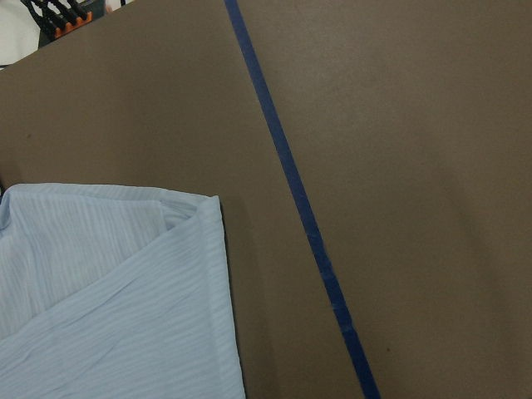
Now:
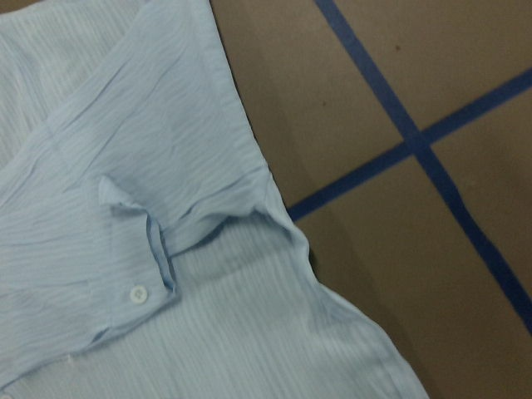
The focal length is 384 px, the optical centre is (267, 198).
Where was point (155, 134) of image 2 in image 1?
[154, 361]
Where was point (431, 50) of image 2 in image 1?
[420, 362]
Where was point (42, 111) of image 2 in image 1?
[47, 298]
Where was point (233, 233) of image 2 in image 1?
out of view
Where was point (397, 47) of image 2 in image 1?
[391, 350]
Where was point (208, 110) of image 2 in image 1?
[208, 361]
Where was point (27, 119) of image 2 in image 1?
[31, 300]
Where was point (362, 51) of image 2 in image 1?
[358, 343]
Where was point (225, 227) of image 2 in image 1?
out of view
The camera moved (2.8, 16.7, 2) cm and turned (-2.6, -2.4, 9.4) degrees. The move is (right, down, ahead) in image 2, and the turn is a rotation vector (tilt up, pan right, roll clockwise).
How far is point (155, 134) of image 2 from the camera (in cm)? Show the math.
Match in image 1: (154, 361)
Lens distortion: small
Corrected for the turn = (154, 361) rotated by (2.6, 2.4, -9.4) degrees = (199, 354)
Disparity in y = 354 − 134 = 220 px
Pixels from centre = 354 − 198 = 156 px
Depth = (focal length × move down − pixels from centre × move ahead) ÷ disparity = (384 × 16.7 − 156 × 2) ÷ 220 = (6412.8 − 312) ÷ 220 = 6100.8 ÷ 220 = 27.7 cm
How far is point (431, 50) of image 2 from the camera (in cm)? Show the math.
Match in image 1: (420, 362)
Lens distortion: small
Corrected for the turn = (420, 362) rotated by (2.6, 2.4, -9.4) degrees = (460, 316)
Disparity in y = 316 − 50 = 266 px
Pixels from centre = 316 − 198 = 118 px
Depth = (focal length × move down − pixels from centre × move ahead) ÷ disparity = (384 × 16.7 − 118 × 2) ÷ 266 = (6412.8 − 236) ÷ 266 = 6176.8 ÷ 266 = 23.2 cm
